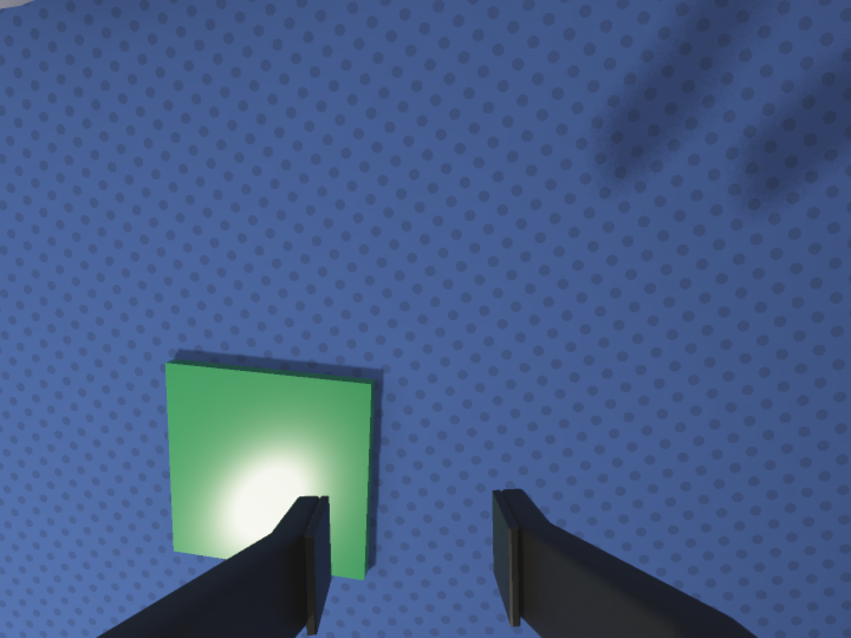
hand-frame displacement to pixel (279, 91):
Left by 5.8 cm, up by 15.7 cm and forward by 10.4 cm.
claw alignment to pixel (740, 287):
Right by 14.0 cm and up by 6.9 cm.
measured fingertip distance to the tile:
14.6 cm.
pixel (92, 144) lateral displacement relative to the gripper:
Left by 15.2 cm.
